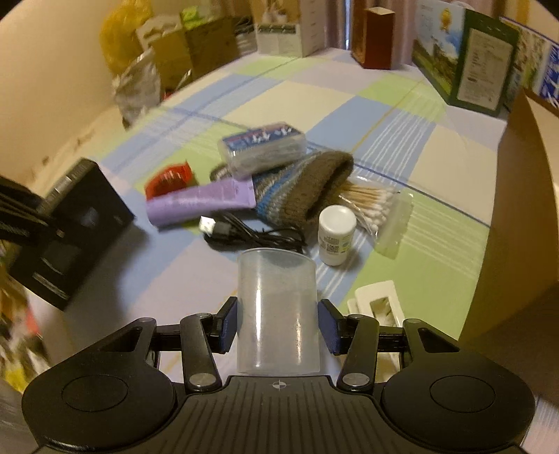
Comparing the spot at (189,331) and the spot at (58,294), the more distant object is the spot at (58,294).
The spot at (276,372) appears at a camera distance of 0.112 m.
Depth-wise, of the spot at (290,98) and the spot at (484,190), the nearer is the spot at (484,190).
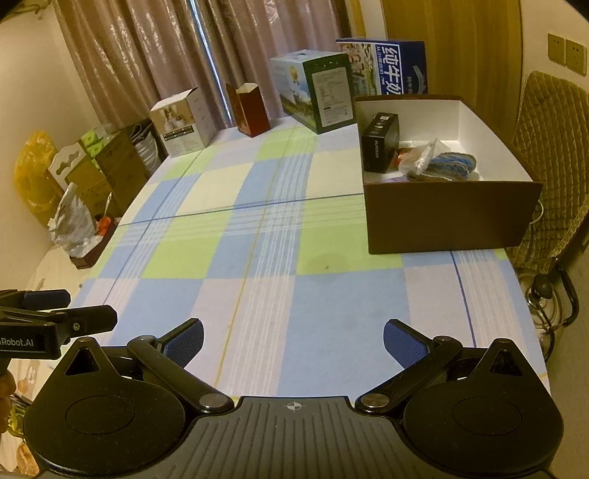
Comparing the spot at (274,347) and the spot at (411,384), the more distant object is the spot at (274,347).
The spot at (349,130) appears at a camera distance of 0.647 m.
Depth-wise, of the spot at (200,124) and the spot at (329,41), the nearer is the spot at (200,124).
